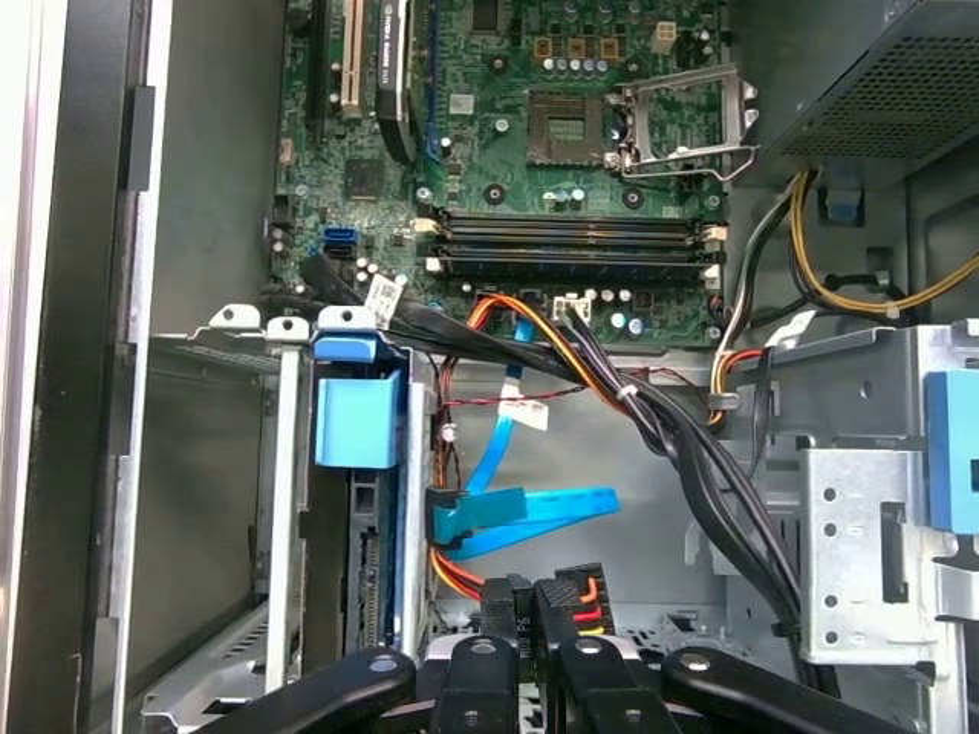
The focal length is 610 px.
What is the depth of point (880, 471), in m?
0.173
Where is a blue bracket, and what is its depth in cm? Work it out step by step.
Location: (950, 390)
Edge pixels: (951, 370), (951, 531)
Size in pixels = 531 − 370 = 161 px
True size ≈ 4.4 cm
Depth = focal length × true size ÷ size in pixels = 610 × 4.4 ÷ 161 = 16.7 cm
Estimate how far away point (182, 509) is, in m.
0.242
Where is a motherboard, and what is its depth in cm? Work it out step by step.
Location: (456, 130)
Edge pixels: (277, 175), (710, 175)
Size in pixels = 710 − 277 = 433 px
True size ≈ 23.4 cm
Depth = focal length × true size ÷ size in pixels = 610 × 23.4 ÷ 433 = 33.0 cm
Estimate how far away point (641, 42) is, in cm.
33.5
